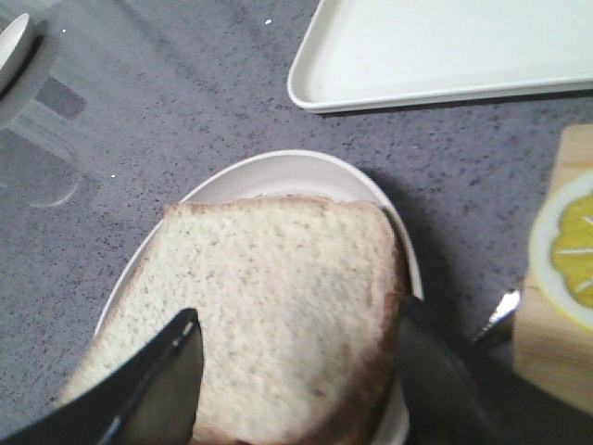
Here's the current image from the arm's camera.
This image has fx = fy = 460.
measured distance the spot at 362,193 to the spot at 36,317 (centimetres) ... 29.5
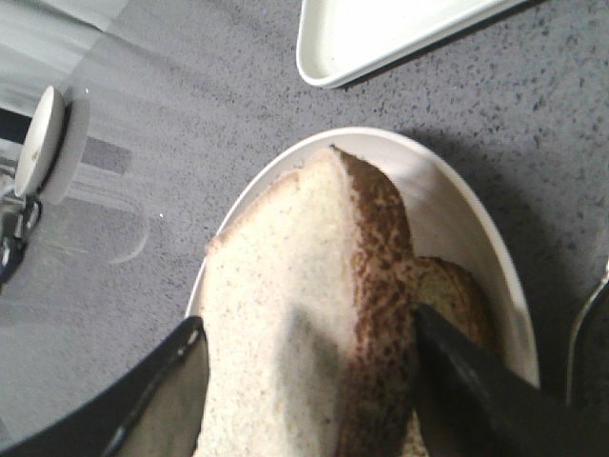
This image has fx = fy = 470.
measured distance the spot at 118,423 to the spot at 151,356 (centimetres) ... 2.3
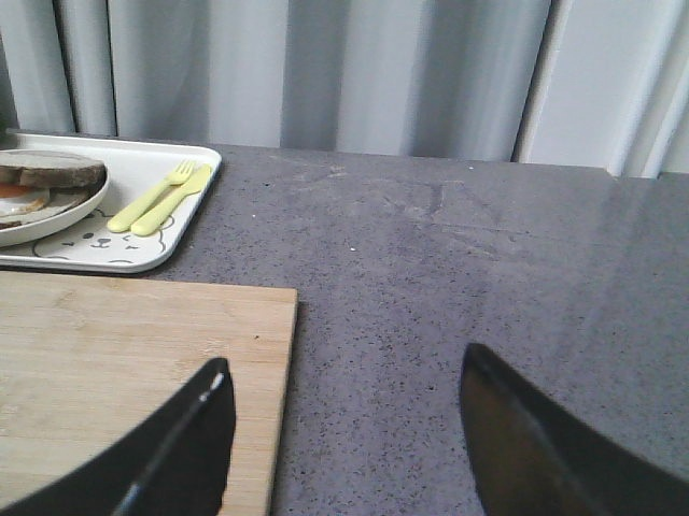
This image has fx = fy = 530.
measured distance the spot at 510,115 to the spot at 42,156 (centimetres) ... 56.8
